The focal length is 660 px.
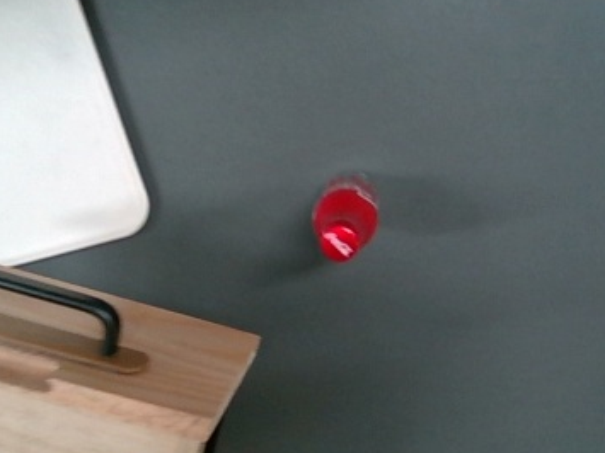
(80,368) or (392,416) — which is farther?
(392,416)

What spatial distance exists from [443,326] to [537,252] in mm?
121

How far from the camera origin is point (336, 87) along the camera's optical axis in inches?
24.50

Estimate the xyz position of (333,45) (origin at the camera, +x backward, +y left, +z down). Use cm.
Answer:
(-61.4, -3.0, -16.8)

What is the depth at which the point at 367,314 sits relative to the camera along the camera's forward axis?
2.194 ft

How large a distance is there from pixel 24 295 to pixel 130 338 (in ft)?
0.232

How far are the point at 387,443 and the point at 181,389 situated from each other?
14.57 inches

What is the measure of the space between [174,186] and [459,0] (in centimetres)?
32.2

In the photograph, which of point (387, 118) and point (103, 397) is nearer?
point (103, 397)

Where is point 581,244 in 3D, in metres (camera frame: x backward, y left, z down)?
(-0.630, -0.279, 0.018)

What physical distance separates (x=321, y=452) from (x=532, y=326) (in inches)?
10.45

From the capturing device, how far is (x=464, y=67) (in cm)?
60.6

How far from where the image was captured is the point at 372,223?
0.527 meters

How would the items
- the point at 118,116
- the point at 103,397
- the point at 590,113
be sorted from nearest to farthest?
1. the point at 103,397
2. the point at 590,113
3. the point at 118,116

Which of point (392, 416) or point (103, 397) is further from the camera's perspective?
point (392, 416)

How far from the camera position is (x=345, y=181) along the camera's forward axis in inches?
23.65

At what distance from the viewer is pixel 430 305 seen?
2.166 ft

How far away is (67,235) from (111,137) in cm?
11.1

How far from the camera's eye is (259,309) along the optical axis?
2.231 ft

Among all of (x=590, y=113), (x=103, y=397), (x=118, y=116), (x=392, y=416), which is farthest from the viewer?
(x=392, y=416)

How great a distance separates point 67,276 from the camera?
0.692 metres

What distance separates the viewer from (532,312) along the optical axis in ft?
2.134

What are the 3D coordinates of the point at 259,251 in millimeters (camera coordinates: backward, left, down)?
(-666, 41, 25)
